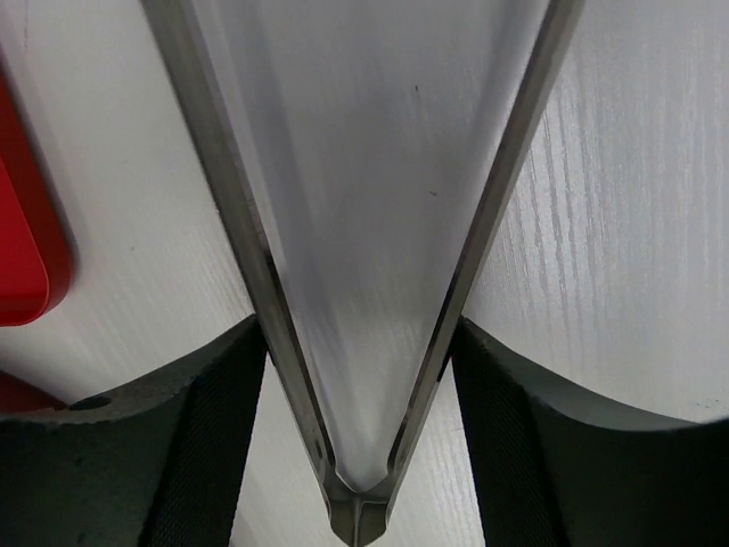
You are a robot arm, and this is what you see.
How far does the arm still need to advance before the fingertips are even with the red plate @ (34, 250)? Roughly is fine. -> around 1 in
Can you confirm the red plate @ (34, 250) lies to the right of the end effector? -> no
